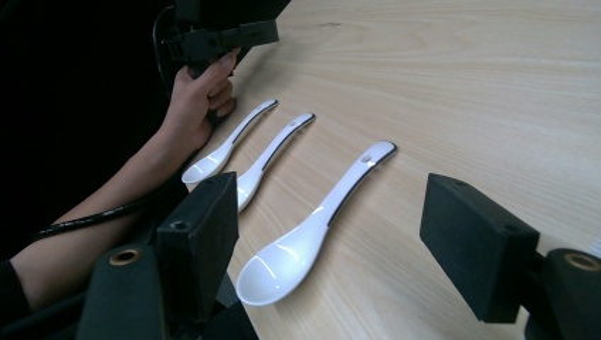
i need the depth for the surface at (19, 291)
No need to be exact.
13 in
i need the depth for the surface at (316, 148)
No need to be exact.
10 in
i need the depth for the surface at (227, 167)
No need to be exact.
13 in
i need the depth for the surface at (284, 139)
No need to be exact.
11 in
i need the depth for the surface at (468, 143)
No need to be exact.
7 in
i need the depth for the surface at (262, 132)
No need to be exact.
13 in
